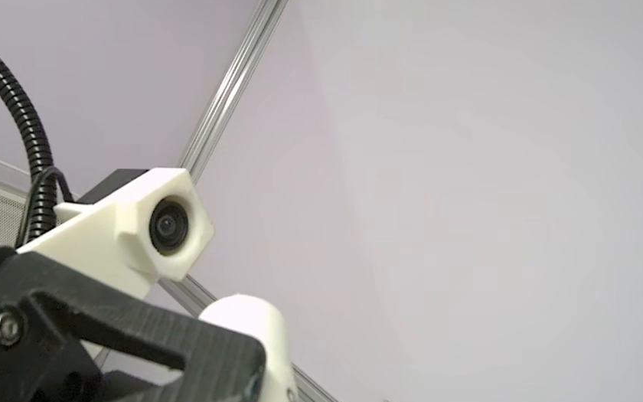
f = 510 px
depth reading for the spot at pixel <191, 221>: 20 cm
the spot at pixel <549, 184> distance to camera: 60 cm
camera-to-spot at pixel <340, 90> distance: 79 cm
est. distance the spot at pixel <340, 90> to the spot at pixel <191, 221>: 62 cm
